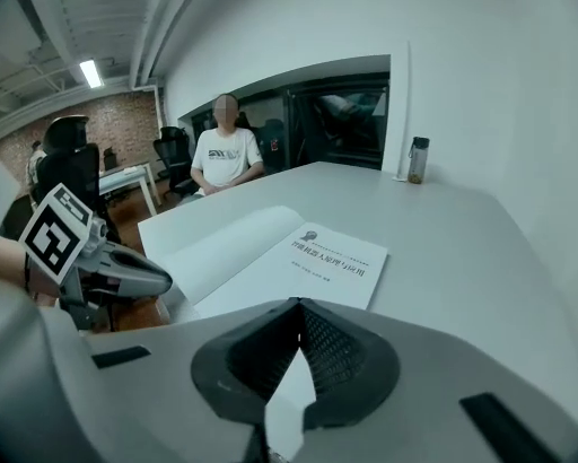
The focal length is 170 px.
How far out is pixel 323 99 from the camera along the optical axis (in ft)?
3.588

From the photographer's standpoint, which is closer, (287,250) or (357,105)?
(287,250)

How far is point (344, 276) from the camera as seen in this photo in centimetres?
23.2

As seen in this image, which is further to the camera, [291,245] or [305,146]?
[305,146]

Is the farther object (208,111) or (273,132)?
(208,111)

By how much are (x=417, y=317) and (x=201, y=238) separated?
0.408 metres

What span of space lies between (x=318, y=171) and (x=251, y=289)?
71.8 centimetres

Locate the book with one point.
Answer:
[307, 259]

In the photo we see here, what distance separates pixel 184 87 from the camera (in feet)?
5.952

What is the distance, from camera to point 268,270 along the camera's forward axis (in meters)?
0.257

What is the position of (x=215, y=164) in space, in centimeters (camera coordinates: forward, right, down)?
(112.6, -54.1, -47.6)

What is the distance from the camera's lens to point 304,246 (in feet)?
0.977

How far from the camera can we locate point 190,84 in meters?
1.682

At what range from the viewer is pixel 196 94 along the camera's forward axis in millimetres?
1652

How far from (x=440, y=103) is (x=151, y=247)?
1.165 m

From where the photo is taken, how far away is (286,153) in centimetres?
152.3

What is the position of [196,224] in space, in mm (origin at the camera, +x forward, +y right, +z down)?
(415, -238, -16)

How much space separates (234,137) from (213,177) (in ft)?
1.078
